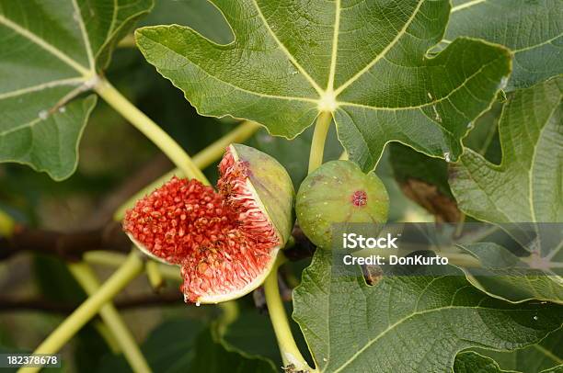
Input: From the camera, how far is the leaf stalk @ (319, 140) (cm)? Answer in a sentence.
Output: The distance from the camera to the leaf stalk @ (319, 140) is 48.3 cm.
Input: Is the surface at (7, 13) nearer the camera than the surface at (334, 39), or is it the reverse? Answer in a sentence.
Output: Out of the surface at (7, 13) and the surface at (334, 39), closest to the camera is the surface at (334, 39).
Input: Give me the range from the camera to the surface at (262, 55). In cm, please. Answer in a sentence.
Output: The range from the camera to the surface at (262, 55) is 48.3 cm.
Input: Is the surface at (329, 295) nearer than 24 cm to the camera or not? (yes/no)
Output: No
